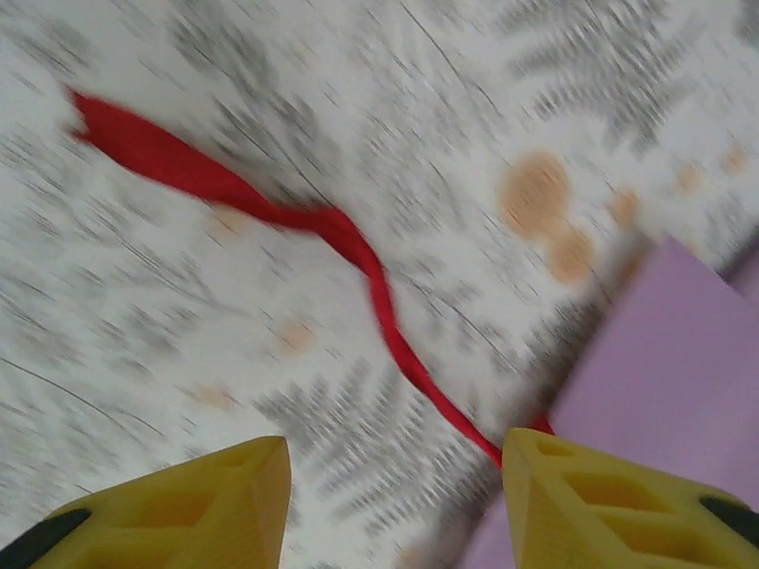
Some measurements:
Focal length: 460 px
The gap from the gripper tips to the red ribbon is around 5 inches.
